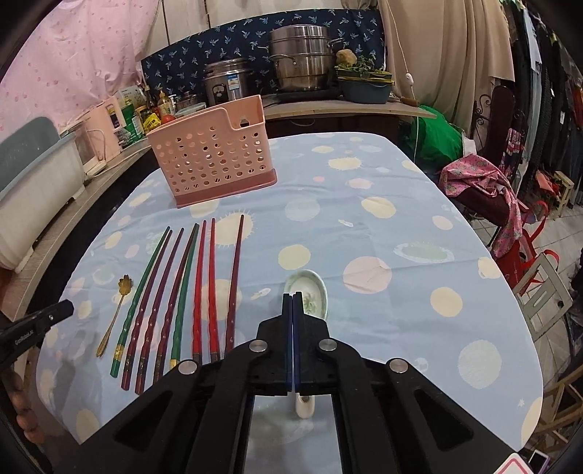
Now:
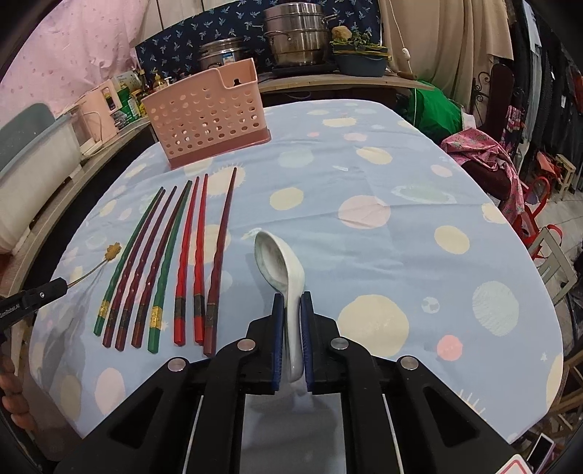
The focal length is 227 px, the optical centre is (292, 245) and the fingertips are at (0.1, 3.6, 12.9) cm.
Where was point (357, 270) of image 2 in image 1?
[358, 335]
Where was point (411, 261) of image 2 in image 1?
[408, 325]
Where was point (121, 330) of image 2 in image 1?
[140, 377]
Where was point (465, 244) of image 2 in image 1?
[458, 305]
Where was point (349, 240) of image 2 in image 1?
[353, 306]
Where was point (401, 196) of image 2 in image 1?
[403, 256]
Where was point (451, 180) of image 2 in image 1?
[451, 233]
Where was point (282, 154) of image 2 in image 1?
[288, 204]
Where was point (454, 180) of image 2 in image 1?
[454, 233]
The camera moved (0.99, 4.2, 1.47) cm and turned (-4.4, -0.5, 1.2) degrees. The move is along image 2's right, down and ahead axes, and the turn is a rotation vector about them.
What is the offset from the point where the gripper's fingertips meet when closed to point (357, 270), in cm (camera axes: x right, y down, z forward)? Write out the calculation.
Match in image 1: (358, 335)
Lens distortion: too large to triangulate
Depth ≈ 16.0 cm
Right of the camera = (x − centre x) × depth ÷ focal length = (357 − 292) × 16.0 ÷ 227 = 4.6 cm
Down from the camera = (y − centre y) × depth ÷ focal length = (270 − 245) × 16.0 ÷ 227 = 1.8 cm
From the fingertips = (right, down, depth) − fingertips = (4.6, 1.8, 16.0) − (0.1, 3.6, 12.9) = (4.5, -1.8, 3.1) cm
Between the fingers? no
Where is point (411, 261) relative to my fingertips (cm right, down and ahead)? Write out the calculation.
Match in image 1: (408, 325)
Lens distortion: too large to triangulate
Depth ≈ 15.6 cm
Right of the camera ≈ 9.1 cm
Down from the camera ≈ 1.2 cm
From the fingertips = (right, down, depth) − fingertips = (9.1, 1.2, 15.6) − (0.1, 3.6, 12.9) = (9.0, -2.4, 2.7) cm
Between the fingers? no
